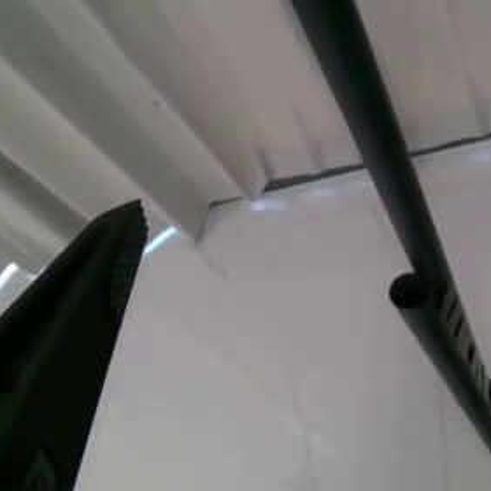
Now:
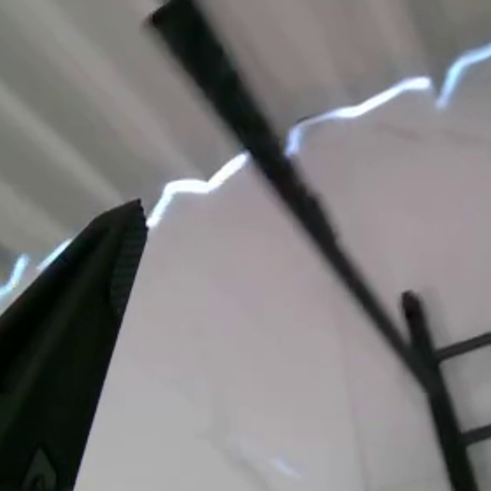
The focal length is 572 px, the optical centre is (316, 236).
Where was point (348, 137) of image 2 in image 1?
[468, 186]
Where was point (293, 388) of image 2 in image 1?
[386, 457]
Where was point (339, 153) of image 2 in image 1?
[454, 202]
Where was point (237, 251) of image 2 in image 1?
[338, 291]
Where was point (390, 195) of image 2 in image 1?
out of view
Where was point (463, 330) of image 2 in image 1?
out of view
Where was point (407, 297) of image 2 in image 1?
out of view
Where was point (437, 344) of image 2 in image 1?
out of view
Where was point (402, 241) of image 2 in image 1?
out of view
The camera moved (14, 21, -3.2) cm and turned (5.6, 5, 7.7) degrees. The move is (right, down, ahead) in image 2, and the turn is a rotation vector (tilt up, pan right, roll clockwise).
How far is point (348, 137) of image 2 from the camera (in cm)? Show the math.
Match in image 1: (468, 186)
Lens distortion: small
Corrected for the turn = (468, 186) rotated by (-5.6, -5, -7.7) degrees = (411, 226)
Parallax in y = 226 - 137 = 89 px
Pixels from centre = 226 - 236 = -10 px
Depth = (focal length * move down - pixels from centre * move ahead) / parallax = (572 * 21 - (-10) * (-3.2)) / 89 = (12012 - 32) / 89 = 11980 / 89 = 134.6 cm
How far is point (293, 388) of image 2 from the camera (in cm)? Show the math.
Match in image 1: (386, 457)
Lens distortion: small
Corrected for the turn = (386, 457) rotated by (-5.6, -5, -7.7) degrees = (371, 513)
Parallax in y = 513 - 388 = 125 px
Pixels from centre = 513 - 236 = 277 px
Depth = (focal length * move down - pixels from centre * move ahead) / parallax = (572 * 21 - 277 * (-3.2)) / 125 = (12012 - (-886.4)) / 125 = 12898.4 / 125 = 103.2 cm
